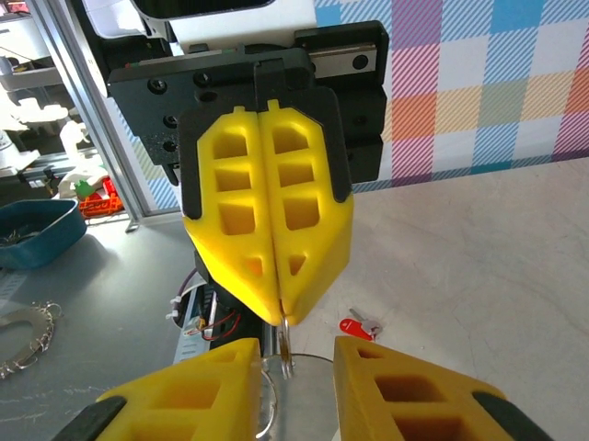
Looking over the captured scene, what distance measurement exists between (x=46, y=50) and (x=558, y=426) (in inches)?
43.31

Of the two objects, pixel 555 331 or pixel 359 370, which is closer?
pixel 359 370

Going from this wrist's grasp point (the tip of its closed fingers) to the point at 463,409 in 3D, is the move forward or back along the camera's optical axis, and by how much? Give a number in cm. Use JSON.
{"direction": "back", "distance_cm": 3.4}

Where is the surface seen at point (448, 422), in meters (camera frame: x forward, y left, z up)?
(0.058, -0.026, -0.033)

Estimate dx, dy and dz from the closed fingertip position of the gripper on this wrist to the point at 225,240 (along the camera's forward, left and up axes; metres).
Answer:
(0.009, 0.020, 0.030)

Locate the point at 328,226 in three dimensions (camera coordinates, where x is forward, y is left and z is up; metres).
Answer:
(0.102, -0.011, -0.001)

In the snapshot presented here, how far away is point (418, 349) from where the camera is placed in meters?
0.427

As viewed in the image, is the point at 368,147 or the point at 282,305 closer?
the point at 282,305

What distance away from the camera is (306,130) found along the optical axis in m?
0.110

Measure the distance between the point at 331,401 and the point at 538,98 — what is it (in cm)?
70.5

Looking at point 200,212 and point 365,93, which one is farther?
point 365,93

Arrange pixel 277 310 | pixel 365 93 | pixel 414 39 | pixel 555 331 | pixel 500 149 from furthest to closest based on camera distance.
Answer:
pixel 500 149 > pixel 414 39 > pixel 555 331 > pixel 365 93 > pixel 277 310

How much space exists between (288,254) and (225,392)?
0.042 metres

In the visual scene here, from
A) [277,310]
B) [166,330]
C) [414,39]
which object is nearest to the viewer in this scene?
[277,310]

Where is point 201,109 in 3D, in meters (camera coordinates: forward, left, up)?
(0.118, 0.029, 0.037)

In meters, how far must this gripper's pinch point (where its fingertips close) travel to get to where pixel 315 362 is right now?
0.368

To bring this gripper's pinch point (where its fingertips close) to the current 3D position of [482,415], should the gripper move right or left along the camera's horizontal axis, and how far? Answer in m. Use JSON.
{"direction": "right", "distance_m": 0.029}

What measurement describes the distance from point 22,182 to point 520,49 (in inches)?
53.08

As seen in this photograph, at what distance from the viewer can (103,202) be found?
0.862 m

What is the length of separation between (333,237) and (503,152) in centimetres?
82.1

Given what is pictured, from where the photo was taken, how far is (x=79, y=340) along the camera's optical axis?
51.9 cm

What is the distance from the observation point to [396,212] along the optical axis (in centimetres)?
66.5

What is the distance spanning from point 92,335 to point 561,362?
59.8 centimetres

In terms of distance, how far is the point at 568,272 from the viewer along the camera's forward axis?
1.594ft

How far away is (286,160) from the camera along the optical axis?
0.108 metres

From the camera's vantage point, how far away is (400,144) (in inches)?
29.46

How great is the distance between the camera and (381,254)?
22.70 inches
